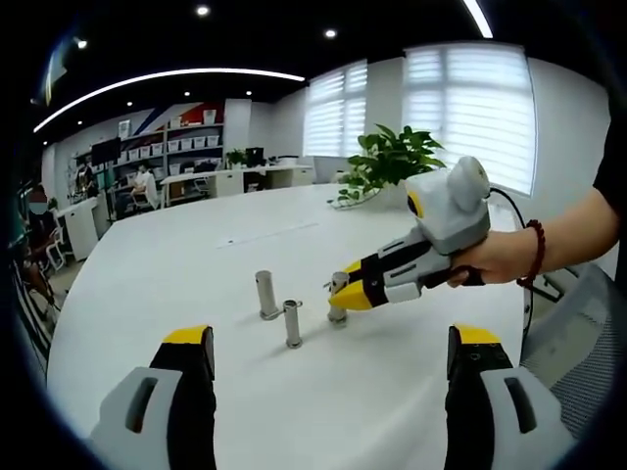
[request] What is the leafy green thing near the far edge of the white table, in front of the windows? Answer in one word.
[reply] Plant
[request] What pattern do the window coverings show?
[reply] They have horizontal light and dark stripes.
[request] Can you tell me whether the potted plant @ (392, 162) or pixel (366, 332) is closer to the camera? Reply in plain English.
[reply] Between the potted plant @ (392, 162) and pixel (366, 332), the one that comes first in depth is pixel (366, 332).
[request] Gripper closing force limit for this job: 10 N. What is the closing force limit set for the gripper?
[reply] 10 N
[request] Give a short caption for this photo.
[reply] Hand-held gripper grasping a metal post
